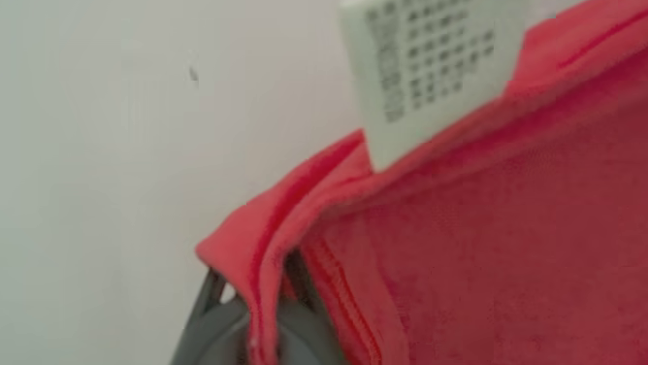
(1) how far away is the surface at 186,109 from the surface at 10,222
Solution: approximately 11.8 cm
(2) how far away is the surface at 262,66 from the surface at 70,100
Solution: approximately 10.6 cm
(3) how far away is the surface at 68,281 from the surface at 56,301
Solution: approximately 1.7 cm
